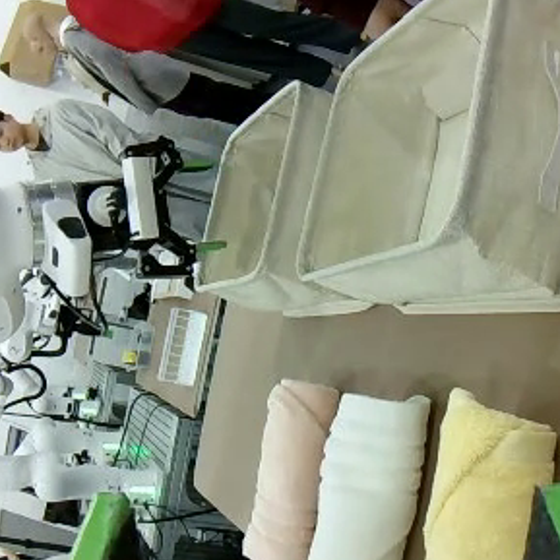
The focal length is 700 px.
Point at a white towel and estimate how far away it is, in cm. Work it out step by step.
Position in the image: (376, 440)
Opposite edges: (319, 506), (411, 522)
Size in the image = √((411 - 319)² + (522 - 506)²) = 93 px
True size ≈ 7.8 cm
Depth = focal length × true size / size in the image = 700 × 7.8 / 93 = 58.7 cm
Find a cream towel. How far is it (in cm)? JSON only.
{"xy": [299, 407], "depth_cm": 72.8}
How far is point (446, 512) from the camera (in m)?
0.441
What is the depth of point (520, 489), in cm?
42.5
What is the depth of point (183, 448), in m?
2.061
